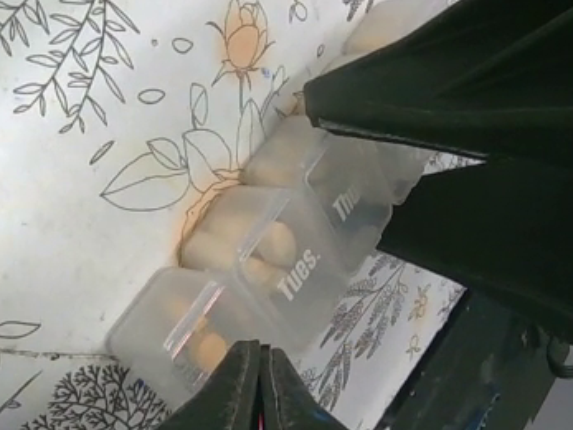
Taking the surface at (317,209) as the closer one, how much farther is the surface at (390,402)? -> Looks like 8.2 cm.
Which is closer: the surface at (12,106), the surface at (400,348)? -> The surface at (12,106) is nearer.
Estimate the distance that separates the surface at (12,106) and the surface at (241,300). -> Best guess: 6.8 cm.
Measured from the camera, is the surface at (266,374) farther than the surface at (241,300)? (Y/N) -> N
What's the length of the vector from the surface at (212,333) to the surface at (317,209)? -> Roughly 4.4 cm.
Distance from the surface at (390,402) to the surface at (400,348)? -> I'd say 2.4 cm.
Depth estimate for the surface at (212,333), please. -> That's 15.7 cm.
